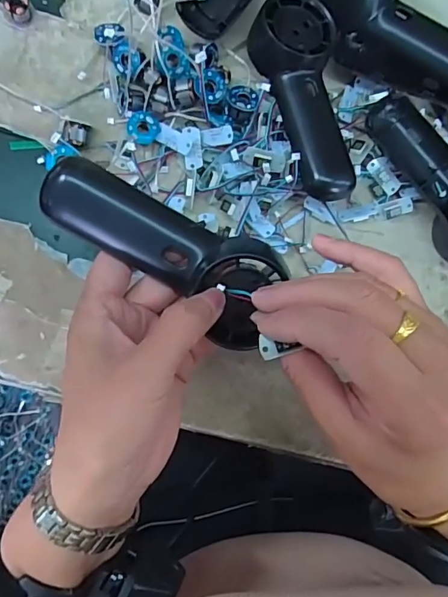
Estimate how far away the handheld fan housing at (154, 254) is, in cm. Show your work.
Opposite edges: (57, 163), (299, 345)
Real size ≈ 16.8 cm
Size in the image = √((299 - 57)² + (345 - 163)²) = 303 px
Focal length ≈ 470 px
Depth = focal length × real size / size in the image = 470 × 16.8 / 303 = 26.1 cm
